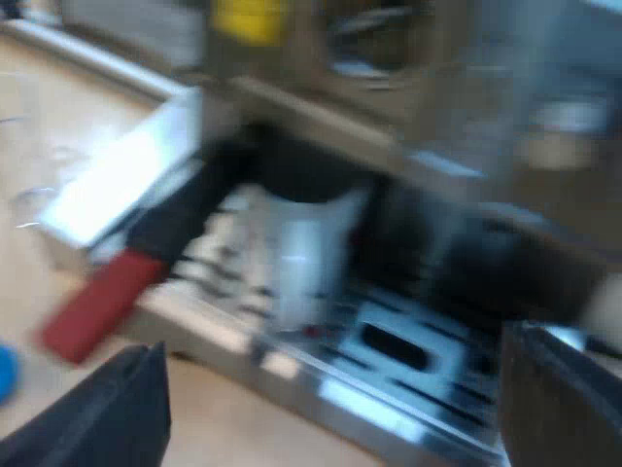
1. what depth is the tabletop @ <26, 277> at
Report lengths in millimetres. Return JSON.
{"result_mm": 461}
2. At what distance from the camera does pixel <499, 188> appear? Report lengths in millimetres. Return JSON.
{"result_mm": 227}
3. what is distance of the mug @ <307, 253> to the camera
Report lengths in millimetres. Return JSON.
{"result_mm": 355}
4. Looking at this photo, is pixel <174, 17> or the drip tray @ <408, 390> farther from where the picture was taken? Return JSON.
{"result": "drip tray @ <408, 390>"}
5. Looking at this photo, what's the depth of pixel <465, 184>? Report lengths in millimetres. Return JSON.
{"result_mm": 233}
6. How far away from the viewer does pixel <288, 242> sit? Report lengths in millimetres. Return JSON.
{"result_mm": 348}
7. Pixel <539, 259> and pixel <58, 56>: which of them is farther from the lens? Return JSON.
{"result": "pixel <58, 56>"}
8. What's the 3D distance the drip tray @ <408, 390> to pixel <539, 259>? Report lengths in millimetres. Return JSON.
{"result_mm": 121}
